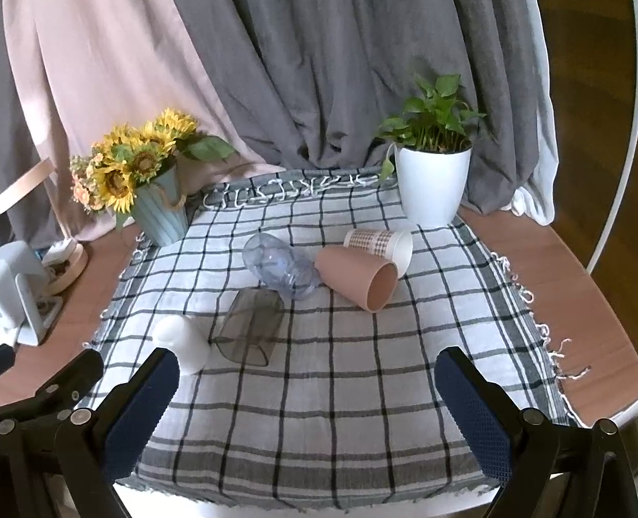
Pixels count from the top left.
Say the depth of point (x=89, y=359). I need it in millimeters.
128 millimeters
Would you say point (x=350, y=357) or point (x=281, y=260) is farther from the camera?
Point (x=281, y=260)
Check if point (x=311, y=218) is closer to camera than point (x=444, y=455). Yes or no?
No
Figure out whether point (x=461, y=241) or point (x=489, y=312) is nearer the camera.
Point (x=489, y=312)
